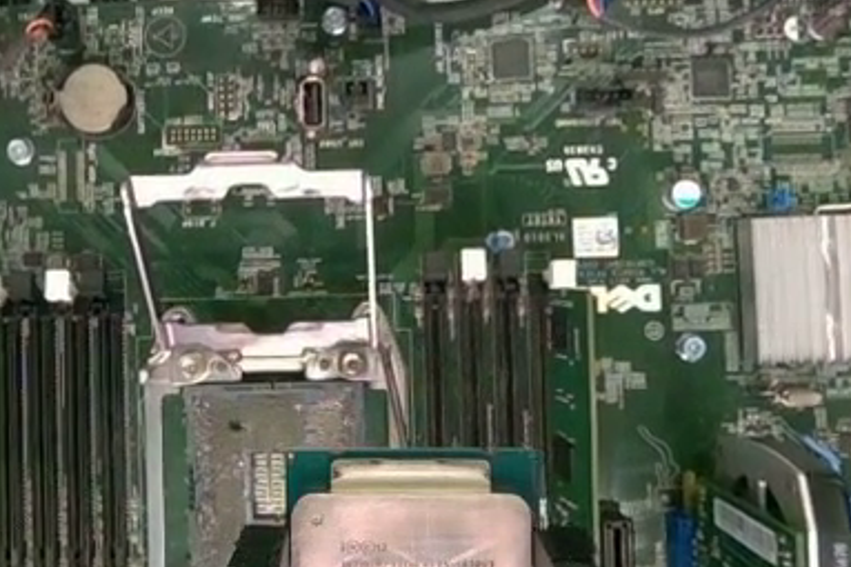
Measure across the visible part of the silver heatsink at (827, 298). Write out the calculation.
True size ≈ 4.1 cm
Opposite edges: (823, 214), (831, 360)
Size in the image = √((831 - 823)² + (360 - 214)²) = 146 px
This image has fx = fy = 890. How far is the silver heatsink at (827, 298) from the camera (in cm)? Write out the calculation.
Depth = focal length × true size / size in the image = 890 × 4.1 / 146 = 25.0 cm
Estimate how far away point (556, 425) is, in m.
0.240
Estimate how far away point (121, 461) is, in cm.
25.3
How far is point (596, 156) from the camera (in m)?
0.257
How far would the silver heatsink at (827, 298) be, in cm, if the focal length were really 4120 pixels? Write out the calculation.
Depth = focal length × true size / size in the image = 4120 × 4.1 / 146 = 115.7 cm
